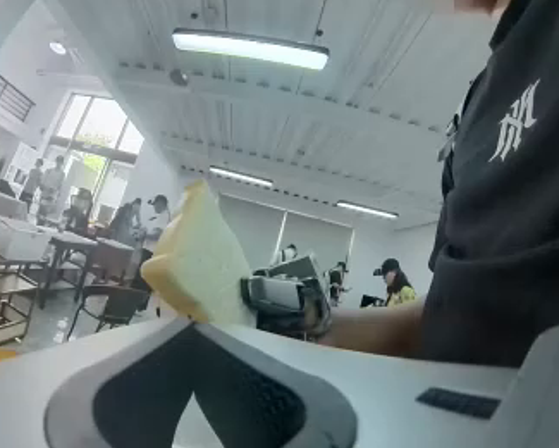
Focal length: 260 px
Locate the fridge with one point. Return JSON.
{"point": null}
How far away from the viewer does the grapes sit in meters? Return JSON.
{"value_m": null}
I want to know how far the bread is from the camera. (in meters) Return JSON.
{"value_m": 0.18}
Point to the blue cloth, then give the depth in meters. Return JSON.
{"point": null, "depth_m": null}
